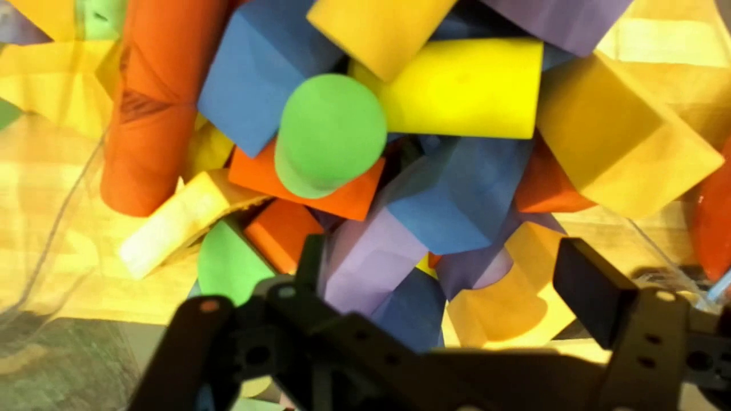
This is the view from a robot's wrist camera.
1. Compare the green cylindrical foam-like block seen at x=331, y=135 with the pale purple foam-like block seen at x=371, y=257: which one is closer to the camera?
I'd say the green cylindrical foam-like block.
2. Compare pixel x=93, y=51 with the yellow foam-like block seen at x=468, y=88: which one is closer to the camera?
I'd say the yellow foam-like block seen at x=468, y=88.
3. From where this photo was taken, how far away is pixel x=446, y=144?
Roughly 8.1 inches from the viewpoint.
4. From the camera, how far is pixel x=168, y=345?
It's roughly 3.6 inches from the lens.
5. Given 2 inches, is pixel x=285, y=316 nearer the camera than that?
No
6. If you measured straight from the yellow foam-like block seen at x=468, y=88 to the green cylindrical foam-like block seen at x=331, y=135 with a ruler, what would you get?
They're about 2.2 inches apart.
